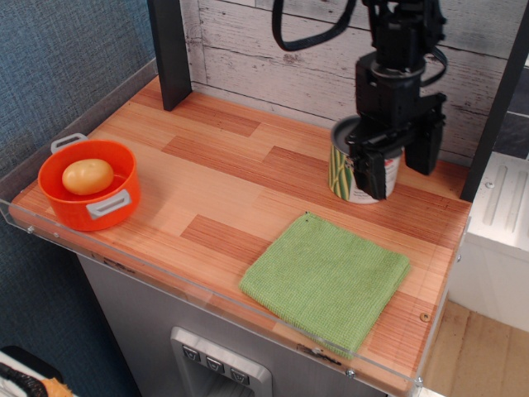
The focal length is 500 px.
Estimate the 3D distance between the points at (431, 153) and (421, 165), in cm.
2.0
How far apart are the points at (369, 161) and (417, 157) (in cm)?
7.4
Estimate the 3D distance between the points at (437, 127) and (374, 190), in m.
0.075
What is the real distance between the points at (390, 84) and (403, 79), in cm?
1.3
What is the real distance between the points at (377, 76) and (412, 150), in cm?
10.1
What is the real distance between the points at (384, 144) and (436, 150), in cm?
5.7
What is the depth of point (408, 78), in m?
0.368
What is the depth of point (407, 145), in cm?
45.5
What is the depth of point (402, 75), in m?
0.366
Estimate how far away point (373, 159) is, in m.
0.397
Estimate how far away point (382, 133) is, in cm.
39.5
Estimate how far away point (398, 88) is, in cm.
37.8
